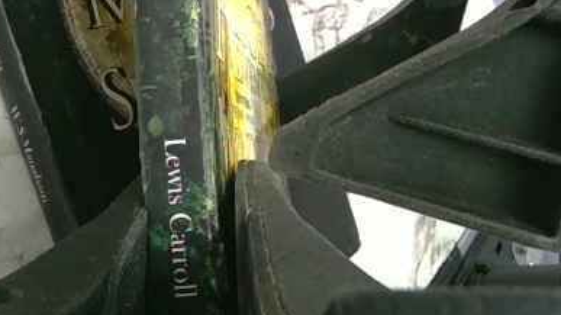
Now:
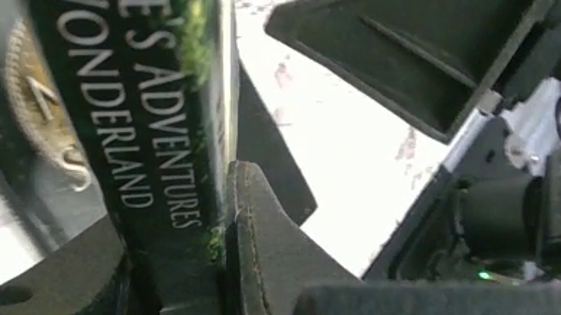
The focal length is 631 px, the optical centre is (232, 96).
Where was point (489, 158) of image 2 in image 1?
[497, 250]
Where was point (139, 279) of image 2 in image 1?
on the gripper
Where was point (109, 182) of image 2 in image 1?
on the gripper
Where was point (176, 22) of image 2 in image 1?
moved
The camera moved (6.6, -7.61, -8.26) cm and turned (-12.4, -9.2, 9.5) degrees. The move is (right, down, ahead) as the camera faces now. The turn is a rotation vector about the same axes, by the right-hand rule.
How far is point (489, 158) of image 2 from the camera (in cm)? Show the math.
In image 1: (497, 250)
Lens distortion: small
Corrected for the turn = (497, 250) rotated by (12.4, 9.2, -9.5) degrees = (631, 61)
Disparity in x = 631 − 489 = 142 px
Pixels from centre = 631 − 232 = 399 px
Depth = (focal length × move right − pixels from centre × move ahead) / disparity = (631 × 6.6 − 399 × (-8.26)) / 142 = (4164.6 − (-3295.74)) / 142 = 7460.34 / 142 = 52.5 cm
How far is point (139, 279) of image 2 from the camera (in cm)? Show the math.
In image 1: it moves with the camera, so can't triangulate
Estimated depth ≈ 8.0 cm
